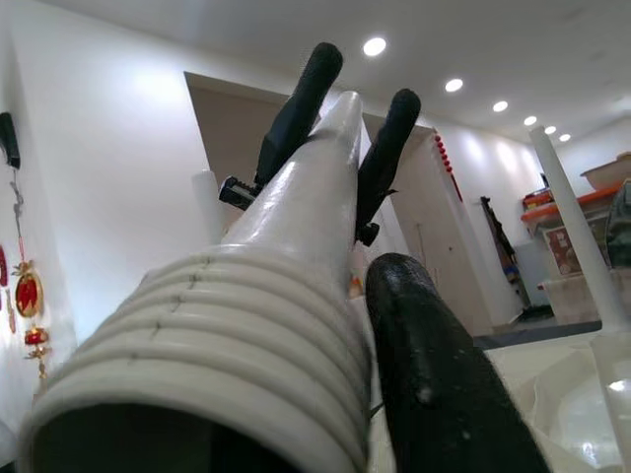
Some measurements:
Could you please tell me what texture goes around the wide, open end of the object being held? Raised, ring-like ridges
How far away does pixel (254,265) sit from the point where this was shot? 7.8 centimetres
I'm wondering how far pixel (254,265) is from the fitted leg at (577,226). 74.5 centimetres
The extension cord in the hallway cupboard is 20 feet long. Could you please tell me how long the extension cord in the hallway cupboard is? The extension cord is 20 feet long.
Is the distance from the camera to the fitted leg at (577,226) smaller than the distance from the camera to pixel (179,334)? Yes or no? no
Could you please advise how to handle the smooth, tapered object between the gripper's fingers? Hold it firmly but gently and keep it steady so that it doesn't slip or get scratched.
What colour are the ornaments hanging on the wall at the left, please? Red and gold
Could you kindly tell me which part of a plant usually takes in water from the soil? A plant usually takes in water from the soil through its roots.
What's the camera depth reading for pixel (577,241)? 66.9 centimetres
